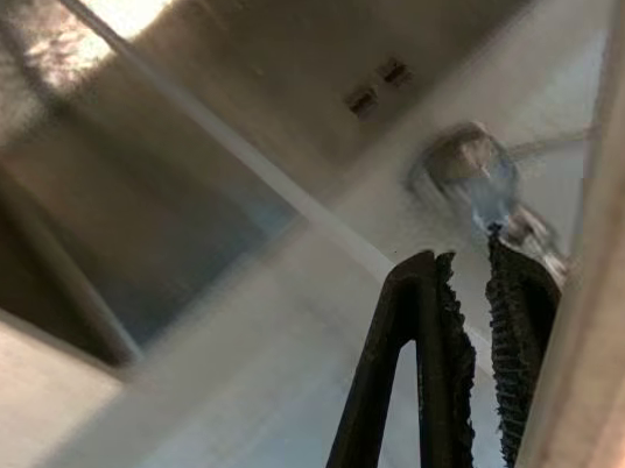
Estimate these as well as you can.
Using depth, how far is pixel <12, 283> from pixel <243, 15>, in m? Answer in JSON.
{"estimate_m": 0.252}

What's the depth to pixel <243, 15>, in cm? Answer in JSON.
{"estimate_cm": 56.5}

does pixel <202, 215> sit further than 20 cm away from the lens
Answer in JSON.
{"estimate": true}

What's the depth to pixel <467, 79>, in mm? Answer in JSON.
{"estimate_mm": 521}

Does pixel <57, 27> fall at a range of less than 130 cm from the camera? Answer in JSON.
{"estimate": true}

